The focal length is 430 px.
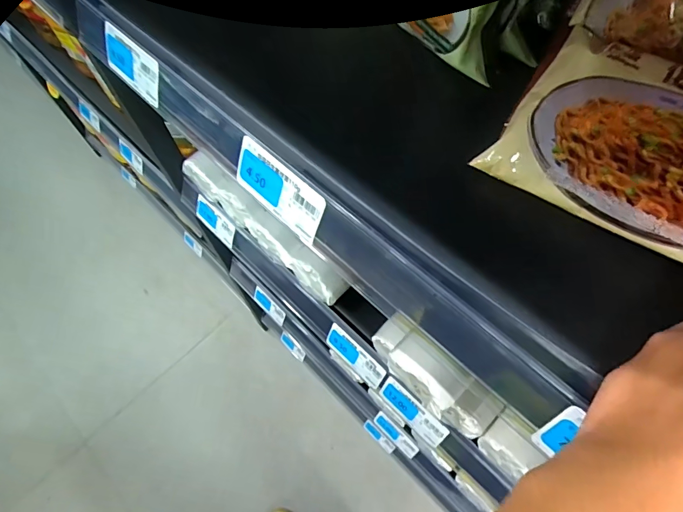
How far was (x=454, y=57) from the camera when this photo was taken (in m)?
0.28

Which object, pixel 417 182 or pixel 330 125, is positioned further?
pixel 330 125

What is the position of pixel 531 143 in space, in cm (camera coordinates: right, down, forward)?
(10.5, -6.2, 23.9)

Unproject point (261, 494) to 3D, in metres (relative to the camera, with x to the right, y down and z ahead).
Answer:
(-0.190, 0.570, 1.032)

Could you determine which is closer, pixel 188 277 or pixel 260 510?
pixel 260 510

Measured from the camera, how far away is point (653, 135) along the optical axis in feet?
0.74

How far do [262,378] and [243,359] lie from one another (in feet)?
0.24

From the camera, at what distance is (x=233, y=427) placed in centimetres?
112.4

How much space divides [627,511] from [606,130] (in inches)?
7.13

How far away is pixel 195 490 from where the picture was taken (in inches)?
42.00

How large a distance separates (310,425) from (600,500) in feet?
3.29

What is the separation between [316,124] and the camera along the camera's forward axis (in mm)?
303

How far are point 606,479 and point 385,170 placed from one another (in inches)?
7.69

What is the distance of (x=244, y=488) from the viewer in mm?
1049

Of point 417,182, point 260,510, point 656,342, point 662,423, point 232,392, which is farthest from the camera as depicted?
point 232,392

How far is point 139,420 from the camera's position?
1092 mm

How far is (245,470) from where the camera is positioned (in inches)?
41.99

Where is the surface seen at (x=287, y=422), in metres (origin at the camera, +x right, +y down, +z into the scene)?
(-0.135, 0.416, 1.085)

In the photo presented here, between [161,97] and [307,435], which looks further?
[307,435]

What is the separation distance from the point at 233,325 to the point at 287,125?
0.94m

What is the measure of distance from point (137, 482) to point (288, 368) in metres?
0.46

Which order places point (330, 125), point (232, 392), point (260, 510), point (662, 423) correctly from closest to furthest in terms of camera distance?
point (662, 423) < point (330, 125) < point (260, 510) < point (232, 392)

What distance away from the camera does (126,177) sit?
1298mm
